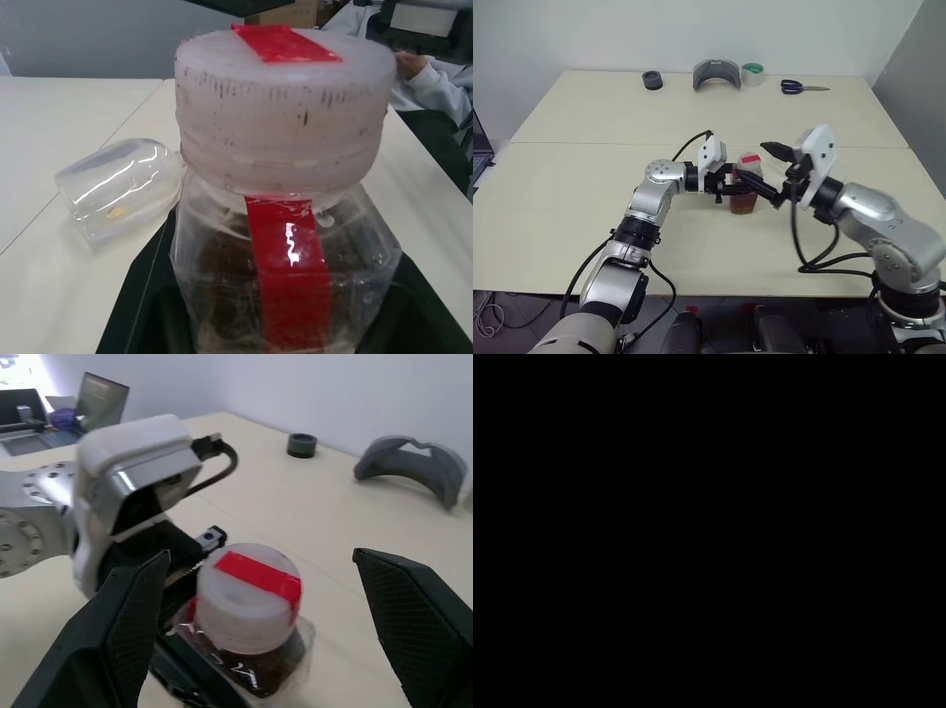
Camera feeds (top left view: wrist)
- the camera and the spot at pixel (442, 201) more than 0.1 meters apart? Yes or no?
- Yes.
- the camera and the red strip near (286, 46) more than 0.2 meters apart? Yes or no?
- No.
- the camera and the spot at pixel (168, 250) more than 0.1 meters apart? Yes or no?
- No.
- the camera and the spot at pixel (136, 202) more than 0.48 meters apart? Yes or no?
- No.
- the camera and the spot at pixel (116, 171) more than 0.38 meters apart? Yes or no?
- No.
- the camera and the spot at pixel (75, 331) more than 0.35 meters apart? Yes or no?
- No.
